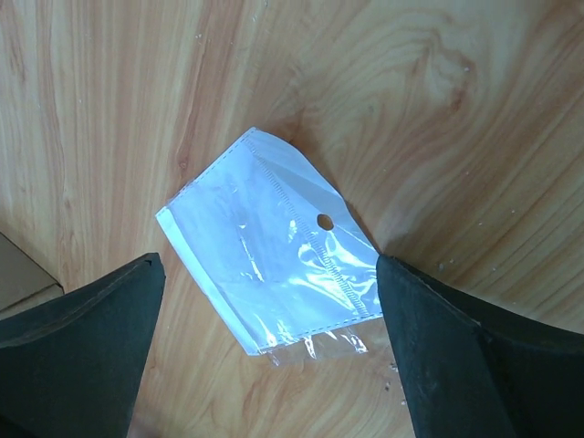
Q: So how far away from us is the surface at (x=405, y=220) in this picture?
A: roughly 0.140 m
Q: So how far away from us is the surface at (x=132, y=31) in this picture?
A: roughly 0.185 m
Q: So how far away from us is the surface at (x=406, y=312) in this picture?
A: roughly 0.123 m
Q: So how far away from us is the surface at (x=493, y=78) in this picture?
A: roughly 0.109 m
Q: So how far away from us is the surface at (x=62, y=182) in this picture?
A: roughly 0.293 m
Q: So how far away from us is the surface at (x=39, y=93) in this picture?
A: roughly 0.261 m
